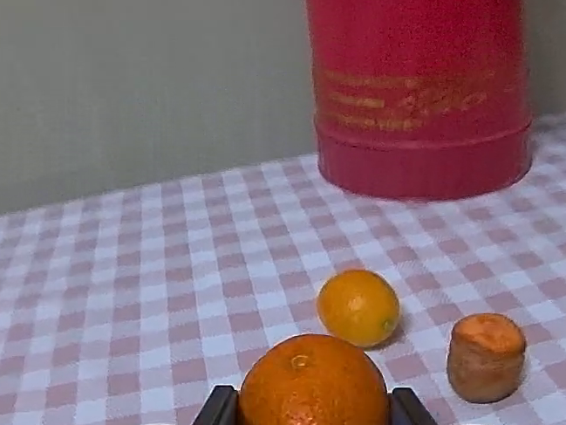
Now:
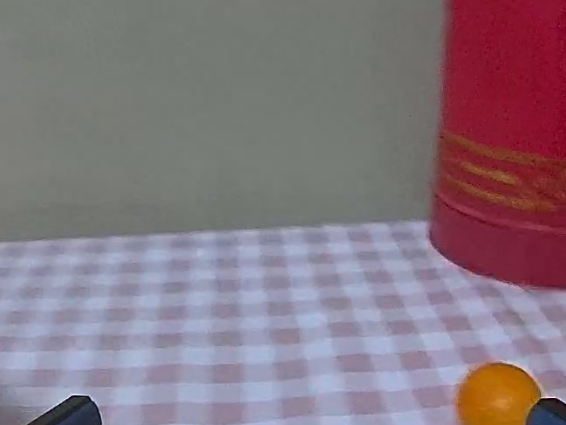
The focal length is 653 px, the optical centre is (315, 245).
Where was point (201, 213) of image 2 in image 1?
[111, 176]
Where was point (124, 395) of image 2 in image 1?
[39, 345]
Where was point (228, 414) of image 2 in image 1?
[126, 347]
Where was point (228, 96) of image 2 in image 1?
[120, 64]
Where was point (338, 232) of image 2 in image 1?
[234, 175]
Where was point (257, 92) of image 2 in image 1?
[146, 56]
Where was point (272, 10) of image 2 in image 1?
out of view
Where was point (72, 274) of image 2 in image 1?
out of view
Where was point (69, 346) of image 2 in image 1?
out of view
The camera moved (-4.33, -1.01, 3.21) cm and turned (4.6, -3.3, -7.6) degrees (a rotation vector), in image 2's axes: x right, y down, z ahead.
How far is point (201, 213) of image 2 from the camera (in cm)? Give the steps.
In image 1: (111, 176)
Lens distortion: too large to triangulate
Estimated depth ≈ 49.1 cm
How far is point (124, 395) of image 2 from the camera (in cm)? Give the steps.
In image 1: (39, 345)
Lens distortion: too large to triangulate
Estimated depth ≈ 27.9 cm
